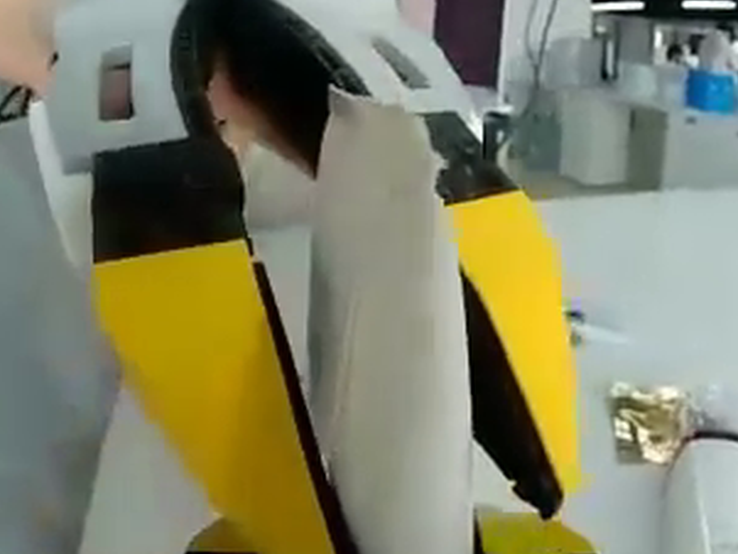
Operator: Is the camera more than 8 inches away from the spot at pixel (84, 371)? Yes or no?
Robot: Yes
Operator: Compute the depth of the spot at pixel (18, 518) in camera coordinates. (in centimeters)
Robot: The spot at pixel (18, 518) sits about 21.1 centimeters away.
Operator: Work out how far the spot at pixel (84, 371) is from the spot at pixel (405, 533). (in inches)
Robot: Roughly 14.2 inches in a straight line.
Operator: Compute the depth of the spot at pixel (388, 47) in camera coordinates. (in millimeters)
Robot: Close to 108 millimeters.
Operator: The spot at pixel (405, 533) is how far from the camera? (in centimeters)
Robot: 6.3 centimeters, roughly.
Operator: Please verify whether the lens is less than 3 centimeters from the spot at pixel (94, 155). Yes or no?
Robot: No
